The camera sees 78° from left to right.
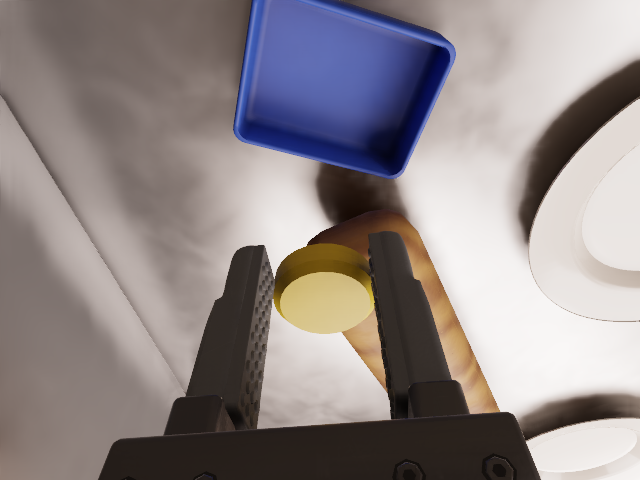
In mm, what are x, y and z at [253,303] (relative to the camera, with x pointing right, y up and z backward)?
(-18, -17, -106)

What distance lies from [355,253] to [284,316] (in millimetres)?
33

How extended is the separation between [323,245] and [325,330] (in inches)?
1.29

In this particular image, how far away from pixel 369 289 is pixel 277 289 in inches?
1.20

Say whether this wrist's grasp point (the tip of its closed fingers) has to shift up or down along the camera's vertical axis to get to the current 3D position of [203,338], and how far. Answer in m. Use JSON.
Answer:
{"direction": "down", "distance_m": 0.019}

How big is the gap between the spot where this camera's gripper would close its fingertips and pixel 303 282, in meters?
0.01

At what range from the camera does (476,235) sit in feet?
1.25

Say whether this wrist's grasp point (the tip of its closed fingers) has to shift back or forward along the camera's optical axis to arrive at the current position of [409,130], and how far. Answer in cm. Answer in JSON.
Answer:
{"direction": "forward", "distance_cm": 16.6}

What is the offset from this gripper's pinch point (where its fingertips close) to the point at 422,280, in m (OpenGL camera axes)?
(0.079, -0.025, -0.174)

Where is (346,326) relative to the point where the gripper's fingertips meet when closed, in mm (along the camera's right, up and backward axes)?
(10, -25, -11)

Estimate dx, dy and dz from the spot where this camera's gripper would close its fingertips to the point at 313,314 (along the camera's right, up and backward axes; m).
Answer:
(-0.002, -0.020, -0.007)

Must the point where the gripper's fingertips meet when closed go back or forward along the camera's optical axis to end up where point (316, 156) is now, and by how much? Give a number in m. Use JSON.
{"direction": "forward", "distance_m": 0.162}

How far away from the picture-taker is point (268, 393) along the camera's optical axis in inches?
21.63

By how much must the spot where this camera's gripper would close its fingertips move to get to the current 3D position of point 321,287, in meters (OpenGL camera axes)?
(0.001, -0.010, 0.001)

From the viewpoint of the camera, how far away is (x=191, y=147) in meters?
0.32

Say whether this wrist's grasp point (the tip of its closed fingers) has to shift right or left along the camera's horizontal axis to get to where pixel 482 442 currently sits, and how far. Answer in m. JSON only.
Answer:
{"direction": "right", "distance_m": 0.025}

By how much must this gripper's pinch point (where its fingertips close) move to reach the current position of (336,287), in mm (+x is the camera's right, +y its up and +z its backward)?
(6, -10, 1)

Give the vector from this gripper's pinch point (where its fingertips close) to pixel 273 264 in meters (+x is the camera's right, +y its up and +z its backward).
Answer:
(-0.047, -0.019, -0.273)

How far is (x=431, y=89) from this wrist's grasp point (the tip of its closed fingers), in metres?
0.19

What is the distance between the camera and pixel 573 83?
0.964ft
